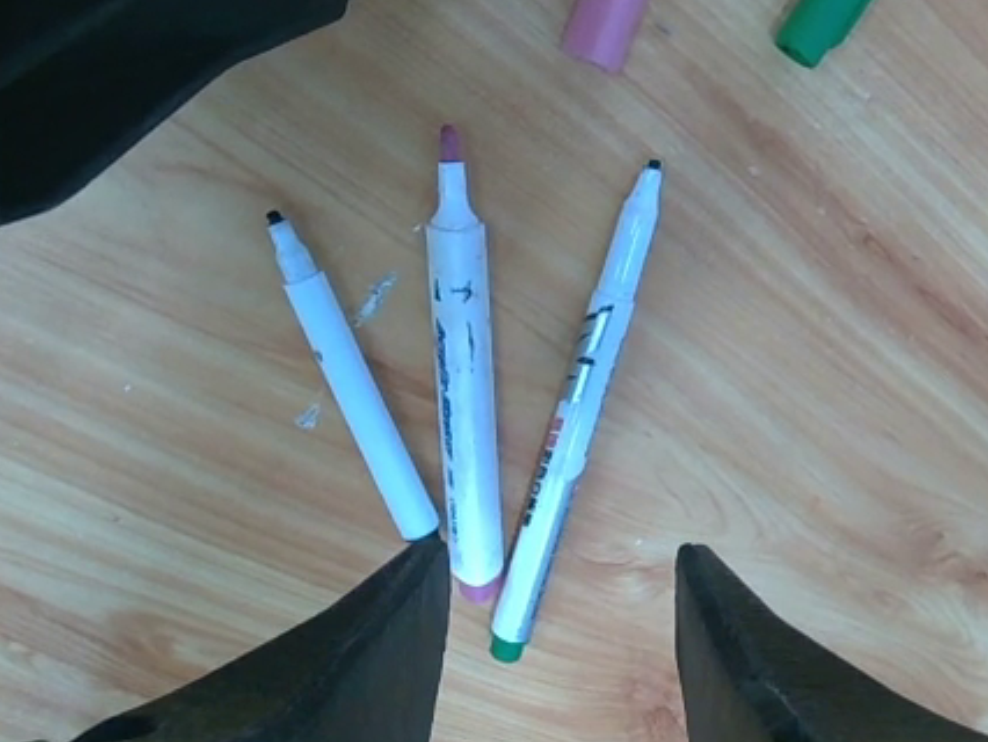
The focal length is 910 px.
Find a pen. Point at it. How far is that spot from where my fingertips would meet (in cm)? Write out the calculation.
Where the fingertips would meet: pixel (559, 570), depth: about 14.9 cm
Pen: pixel (576, 416), depth: about 21.3 cm
Forward = object depth - fingertip depth = 21.3 - 14.9 = 6.4 cm
Right of the fingertips: about 0.1 cm
Down from the fingertips: about -2.8 cm
Distance = sqrt(forward^2 + right^2 + down^2) = sqrt(6.4^2 + 0.1^2 + (-2.8)^2) = 7.0 cm
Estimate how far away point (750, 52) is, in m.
0.196
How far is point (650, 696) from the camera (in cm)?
26.3
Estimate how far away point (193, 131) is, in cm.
18.1
